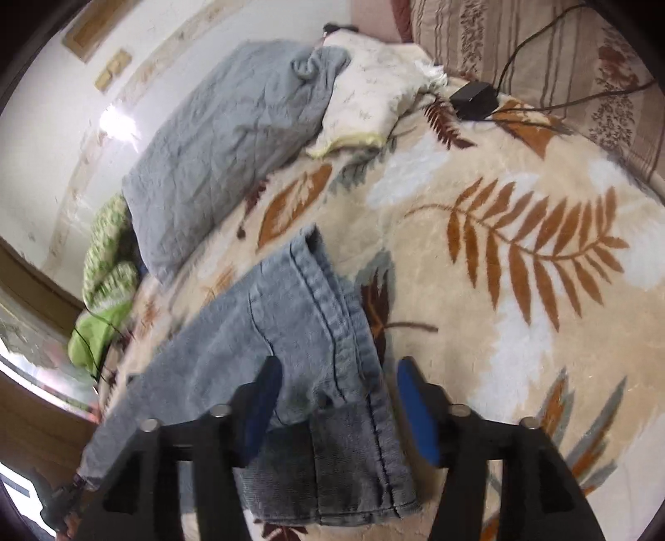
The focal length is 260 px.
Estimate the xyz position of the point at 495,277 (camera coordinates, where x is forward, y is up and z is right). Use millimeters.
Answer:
(147, 11, 105)

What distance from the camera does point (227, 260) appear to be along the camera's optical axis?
1.264 ft

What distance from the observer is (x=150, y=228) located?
460mm

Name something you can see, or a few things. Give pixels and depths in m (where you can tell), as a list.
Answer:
- jeans (291, 300)
- black adapter (474, 100): 0.214 m
- striped cushion (540, 50)

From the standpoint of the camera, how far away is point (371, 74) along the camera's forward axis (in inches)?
11.20

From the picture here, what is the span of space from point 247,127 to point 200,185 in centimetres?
14.3

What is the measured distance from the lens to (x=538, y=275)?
0.421ft

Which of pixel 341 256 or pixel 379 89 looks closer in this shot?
pixel 341 256

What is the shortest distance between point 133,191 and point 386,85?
2.154 ft

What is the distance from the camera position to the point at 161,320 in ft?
1.47

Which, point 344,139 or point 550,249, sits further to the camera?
point 344,139

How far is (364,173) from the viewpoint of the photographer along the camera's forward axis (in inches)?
11.26

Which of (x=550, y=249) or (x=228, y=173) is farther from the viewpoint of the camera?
(x=228, y=173)

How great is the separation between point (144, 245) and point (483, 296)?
2.179 ft

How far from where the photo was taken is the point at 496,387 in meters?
0.12

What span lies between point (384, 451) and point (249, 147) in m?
0.47

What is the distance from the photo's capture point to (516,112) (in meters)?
0.20

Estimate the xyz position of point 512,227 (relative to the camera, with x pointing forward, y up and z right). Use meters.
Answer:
(0.152, 0.049, 0.129)
